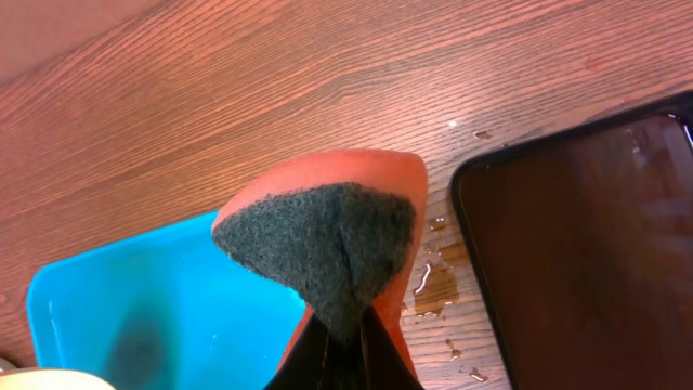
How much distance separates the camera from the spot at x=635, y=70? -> 10.6 inches
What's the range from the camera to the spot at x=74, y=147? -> 16.2 inches
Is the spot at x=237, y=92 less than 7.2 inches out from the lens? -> Nope
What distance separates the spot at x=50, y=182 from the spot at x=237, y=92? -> 10.6 inches
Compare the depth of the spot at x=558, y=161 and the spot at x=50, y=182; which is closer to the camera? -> The spot at x=558, y=161
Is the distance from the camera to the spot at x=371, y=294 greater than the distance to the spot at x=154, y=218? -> Nope
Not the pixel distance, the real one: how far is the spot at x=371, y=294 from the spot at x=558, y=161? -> 10.3 inches
